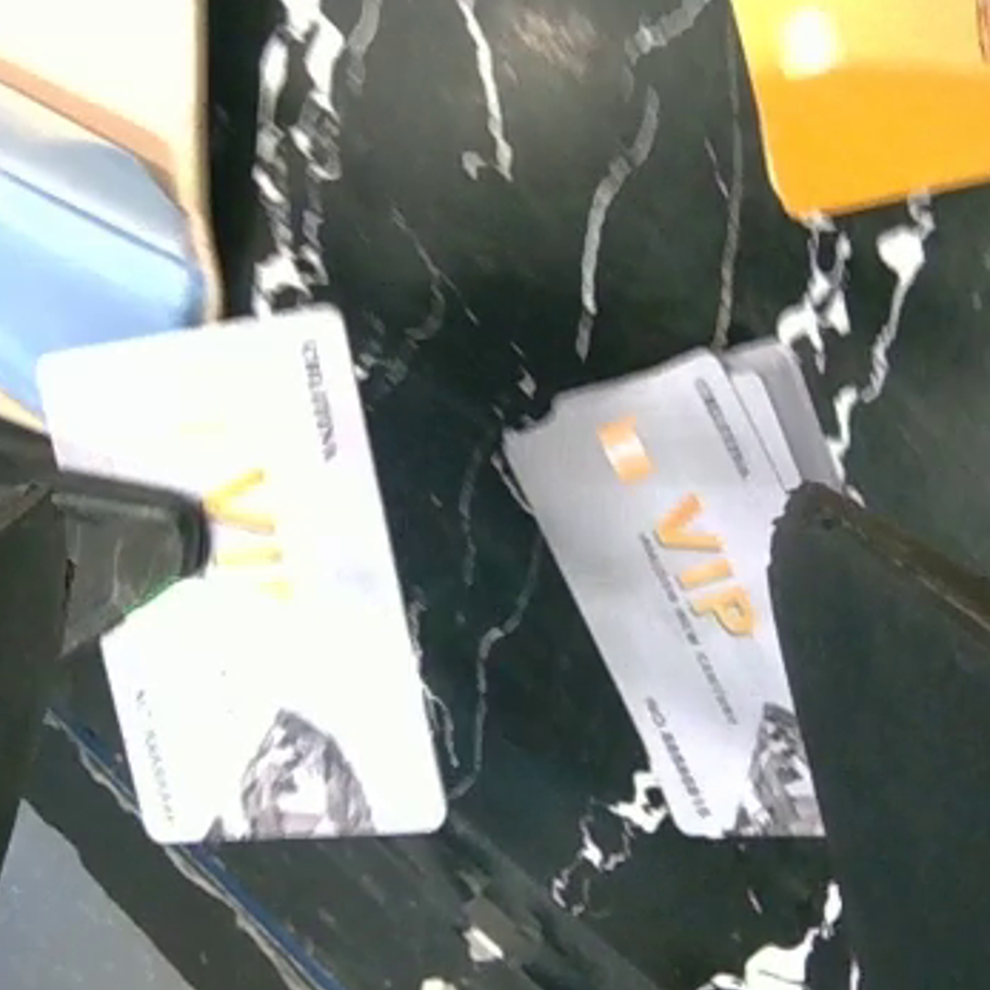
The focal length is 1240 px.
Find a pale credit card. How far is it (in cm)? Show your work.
Position in the image: (266, 671)
Edge pixels: (186, 332), (297, 837)
Size in the image = √((297 − 186)² + (837 − 332)²) = 517 px
Physical size ≈ 8.6 cm
Distance from the camera = focal length × physical size / size in the image = 1240 × 8.6 / 517 = 20.6 cm
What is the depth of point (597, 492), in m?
0.238
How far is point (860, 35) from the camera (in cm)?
18.5
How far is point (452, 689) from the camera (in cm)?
29.5
